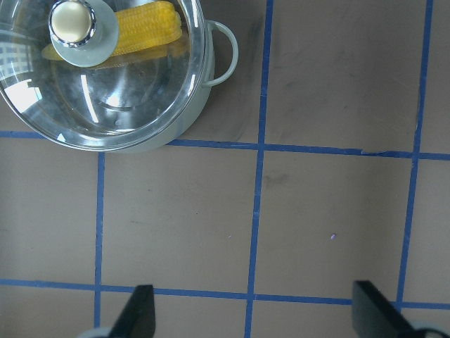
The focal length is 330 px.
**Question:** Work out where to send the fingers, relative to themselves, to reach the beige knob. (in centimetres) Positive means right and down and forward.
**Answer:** (-14.8, -17.4, 13.9)

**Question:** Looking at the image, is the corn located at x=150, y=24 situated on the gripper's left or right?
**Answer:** left

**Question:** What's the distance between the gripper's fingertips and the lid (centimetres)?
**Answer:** 31.7

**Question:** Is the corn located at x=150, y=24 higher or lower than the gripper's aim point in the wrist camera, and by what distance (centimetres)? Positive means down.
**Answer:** -20.6

